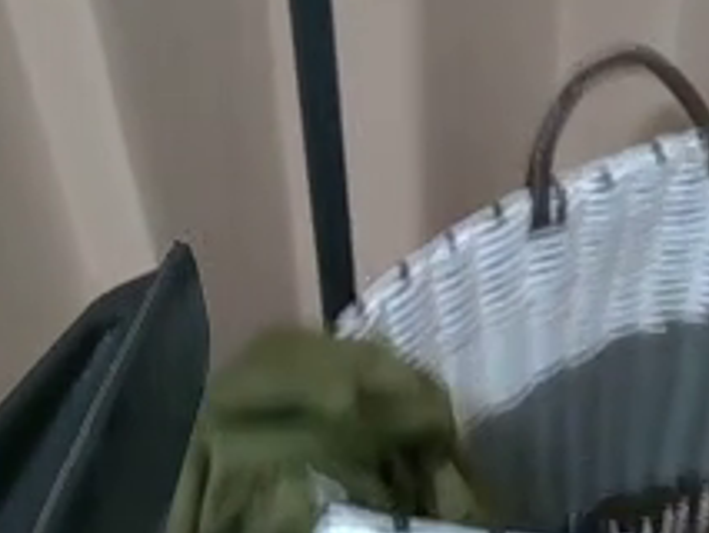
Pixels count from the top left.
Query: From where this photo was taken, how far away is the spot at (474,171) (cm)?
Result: 82.3 centimeters
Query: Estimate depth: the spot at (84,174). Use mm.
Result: 859 millimeters
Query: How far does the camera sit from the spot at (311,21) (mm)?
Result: 632 millimeters
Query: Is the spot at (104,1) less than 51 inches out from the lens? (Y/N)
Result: Y
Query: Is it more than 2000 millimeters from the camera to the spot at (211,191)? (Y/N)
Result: N
